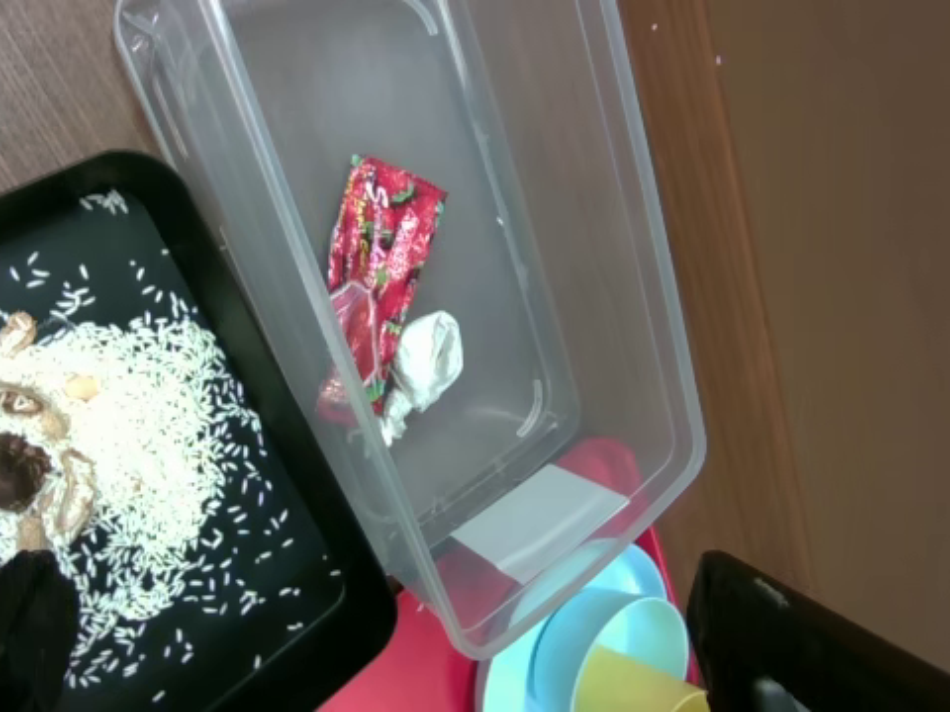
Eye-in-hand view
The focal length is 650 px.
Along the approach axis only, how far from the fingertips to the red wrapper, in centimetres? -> 26.4 centimetres or so.
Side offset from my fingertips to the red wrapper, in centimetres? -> About 0.5 centimetres to the right, I think.
